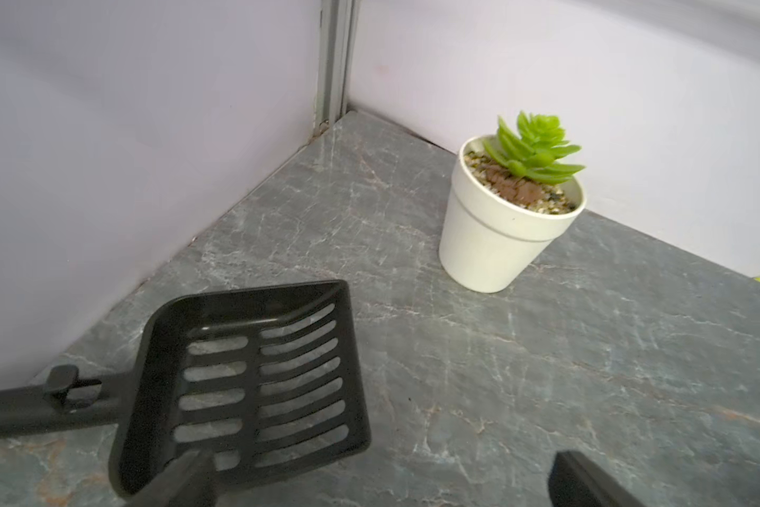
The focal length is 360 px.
### Are your fingers closer to the small succulent pot near (x=496, y=230) or the black slotted scoop near (x=249, y=379)?
the black slotted scoop

